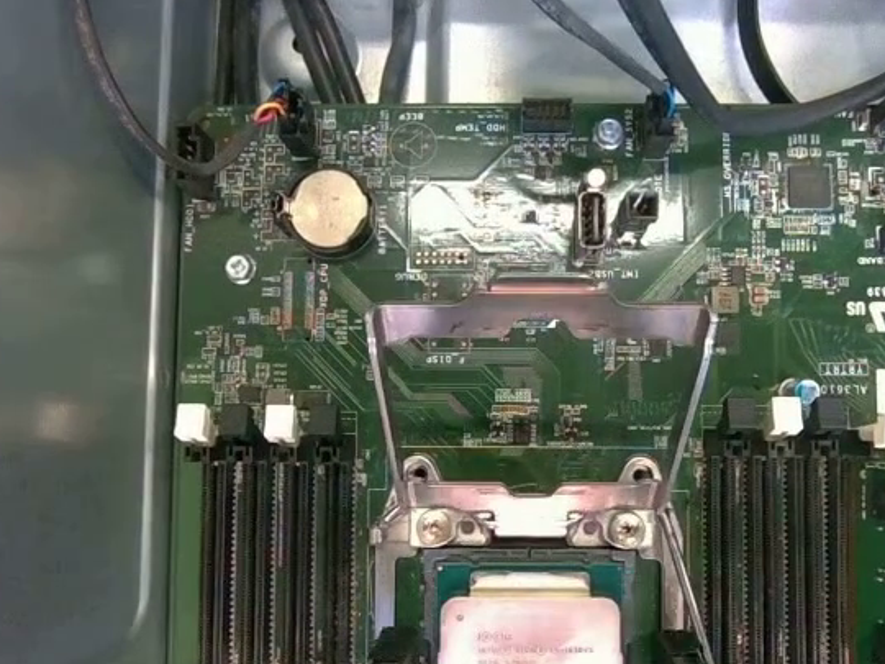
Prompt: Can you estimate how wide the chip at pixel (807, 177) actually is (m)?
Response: The real-world width of the chip at pixel (807, 177) is close to 0.011 m.

